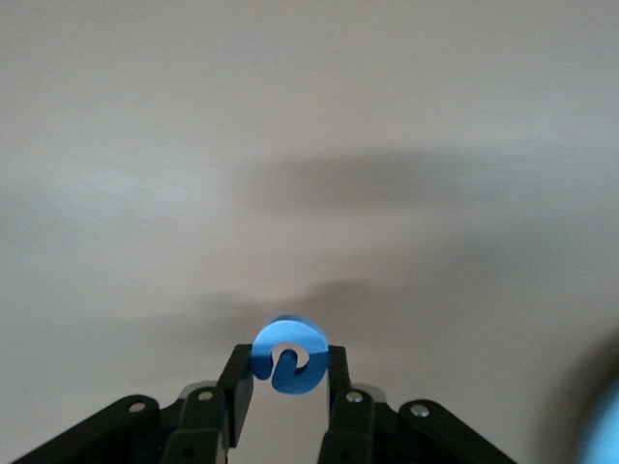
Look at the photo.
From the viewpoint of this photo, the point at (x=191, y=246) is 21 cm away.
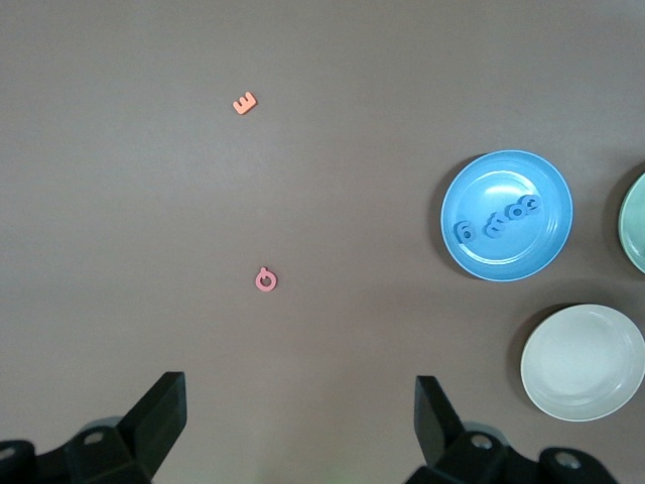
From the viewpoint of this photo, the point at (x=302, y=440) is 66 cm away.
